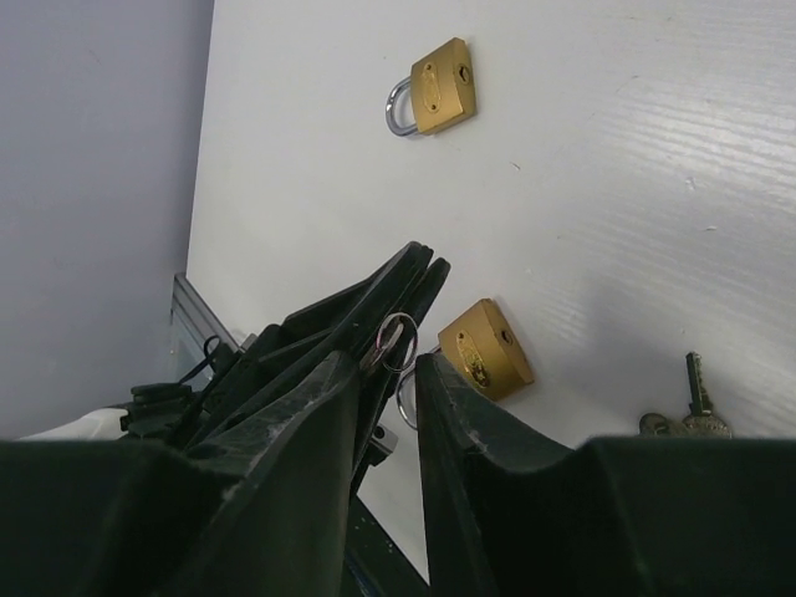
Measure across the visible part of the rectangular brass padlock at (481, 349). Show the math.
True size: about 5.5 cm
Edge pixels: (462, 314), (507, 395)
Size in the image = sqrt((507 - 462)^2 + (395 - 314)^2) = 93 px
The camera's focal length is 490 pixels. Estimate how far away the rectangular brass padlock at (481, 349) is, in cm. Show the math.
Distance = focal length * true size / size in the image = 490 * 5.5 / 93 = 29.0 cm
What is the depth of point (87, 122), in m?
0.59
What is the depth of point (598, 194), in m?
0.25
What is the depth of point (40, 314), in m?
0.66
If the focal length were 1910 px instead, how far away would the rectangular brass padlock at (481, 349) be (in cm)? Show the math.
Distance = focal length * true size / size in the image = 1910 * 5.5 / 93 = 113.0 cm
